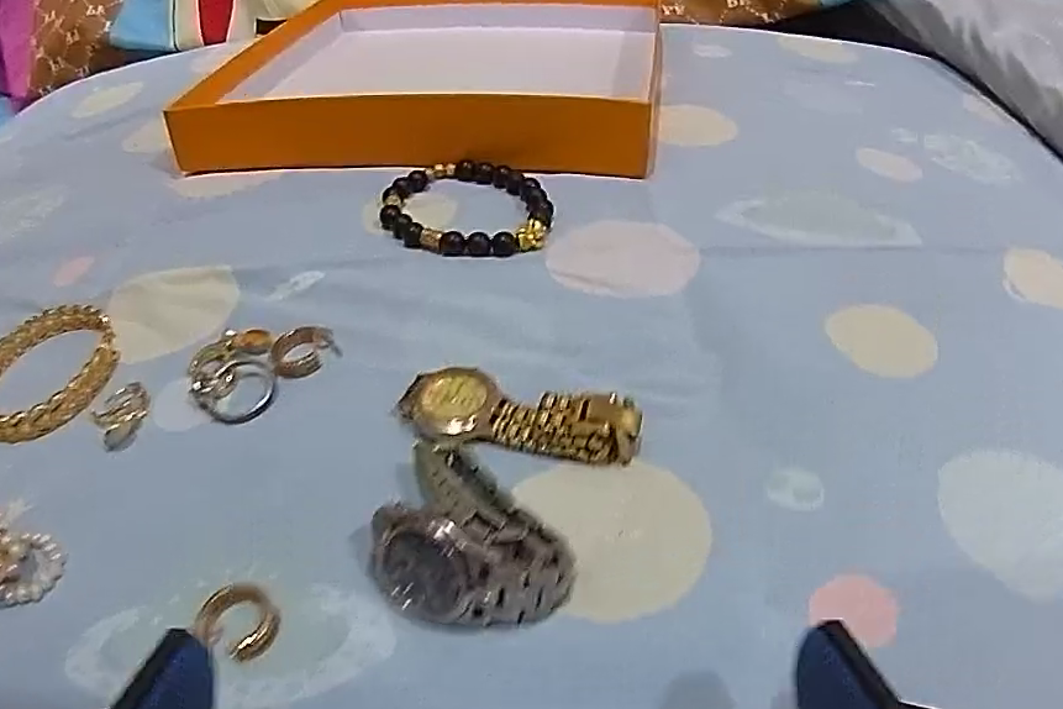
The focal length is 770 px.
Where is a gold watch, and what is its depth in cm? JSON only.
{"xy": [450, 405], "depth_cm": 18.8}
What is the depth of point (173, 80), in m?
0.419
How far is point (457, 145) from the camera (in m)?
0.281
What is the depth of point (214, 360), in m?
0.216
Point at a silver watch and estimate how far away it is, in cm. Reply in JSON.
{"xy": [471, 556], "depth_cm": 14.4}
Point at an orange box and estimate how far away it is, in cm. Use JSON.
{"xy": [401, 75], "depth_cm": 37.5}
